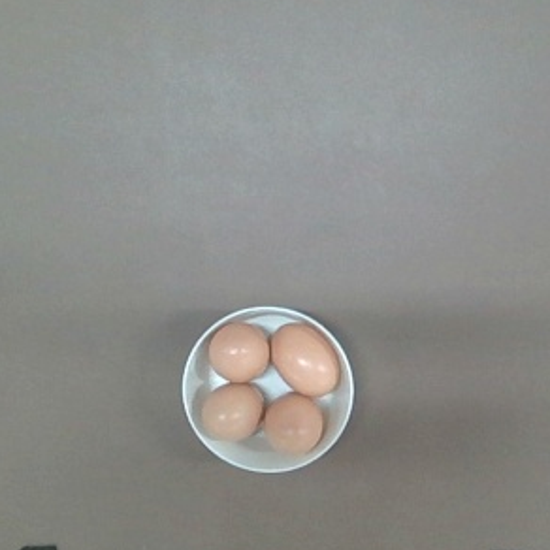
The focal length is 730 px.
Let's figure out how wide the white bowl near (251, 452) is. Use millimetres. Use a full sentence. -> A gripper closing on the white bowl near (251, 452) needs an opening of about 120 mm.
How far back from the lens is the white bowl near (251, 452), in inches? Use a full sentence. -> The white bowl near (251, 452) sits 20.5 in from the camera.
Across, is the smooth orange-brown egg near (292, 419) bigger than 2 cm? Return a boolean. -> True
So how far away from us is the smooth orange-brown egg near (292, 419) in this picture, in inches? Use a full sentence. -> The smooth orange-brown egg near (292, 419) appears at a camera distance of 20.0 in.
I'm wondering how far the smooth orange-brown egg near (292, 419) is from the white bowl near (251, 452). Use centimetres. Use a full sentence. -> The actual distance between the white bowl near (251, 452) and the smooth orange-brown egg near (292, 419) is close to 4.2 cm.
